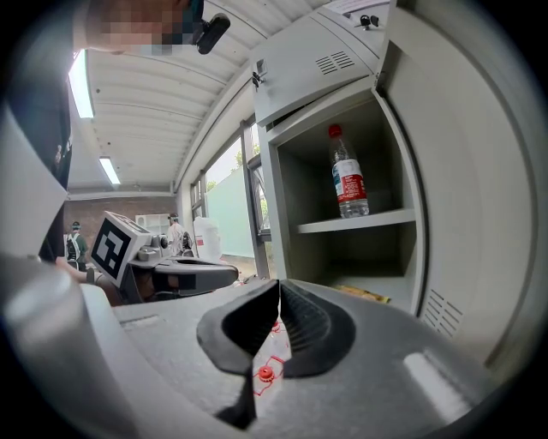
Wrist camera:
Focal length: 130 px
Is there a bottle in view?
yes
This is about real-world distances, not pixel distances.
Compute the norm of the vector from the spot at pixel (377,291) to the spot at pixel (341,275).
approximately 6.0 in
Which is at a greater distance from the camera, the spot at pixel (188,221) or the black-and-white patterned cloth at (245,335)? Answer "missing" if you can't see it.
missing
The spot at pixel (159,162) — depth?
approximately 88.4 in
